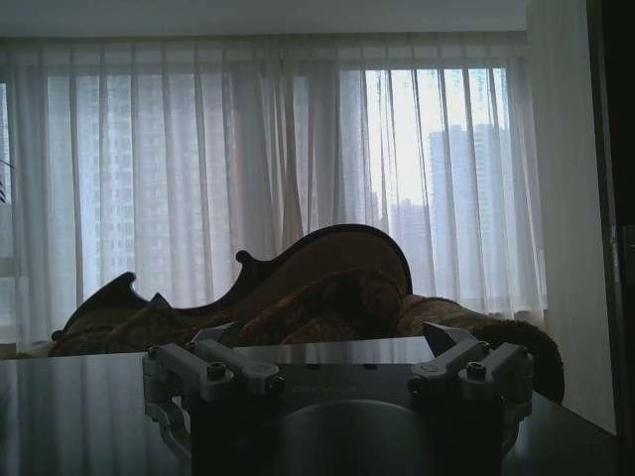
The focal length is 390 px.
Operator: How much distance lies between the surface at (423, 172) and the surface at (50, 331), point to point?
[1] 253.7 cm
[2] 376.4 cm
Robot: 1
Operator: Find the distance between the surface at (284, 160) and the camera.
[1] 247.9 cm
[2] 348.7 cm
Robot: 1
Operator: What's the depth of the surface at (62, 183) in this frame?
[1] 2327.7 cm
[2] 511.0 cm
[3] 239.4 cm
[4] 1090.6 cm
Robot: 3
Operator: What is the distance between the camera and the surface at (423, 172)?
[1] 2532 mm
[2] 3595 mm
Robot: 1
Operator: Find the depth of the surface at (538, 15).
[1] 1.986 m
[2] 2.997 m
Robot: 1
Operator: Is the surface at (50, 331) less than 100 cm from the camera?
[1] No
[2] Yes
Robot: 1
